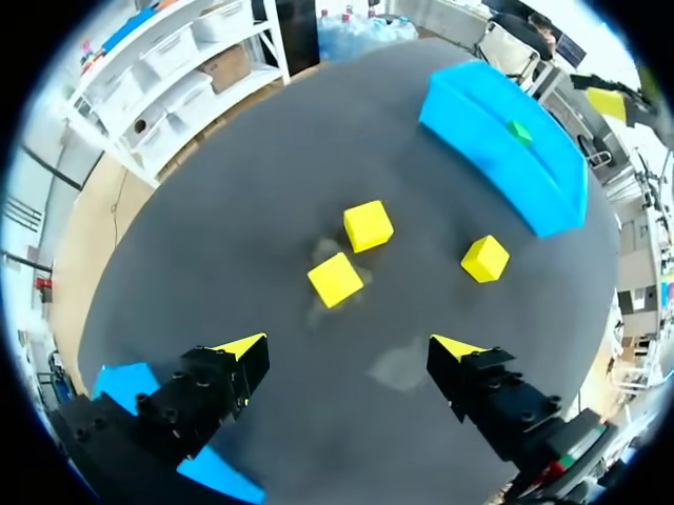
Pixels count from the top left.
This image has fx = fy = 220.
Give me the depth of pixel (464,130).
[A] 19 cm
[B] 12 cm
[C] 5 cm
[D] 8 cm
A
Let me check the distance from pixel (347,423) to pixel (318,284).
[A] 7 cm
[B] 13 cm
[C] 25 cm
B
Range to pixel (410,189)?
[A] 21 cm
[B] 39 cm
A
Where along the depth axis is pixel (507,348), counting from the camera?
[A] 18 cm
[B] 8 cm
A
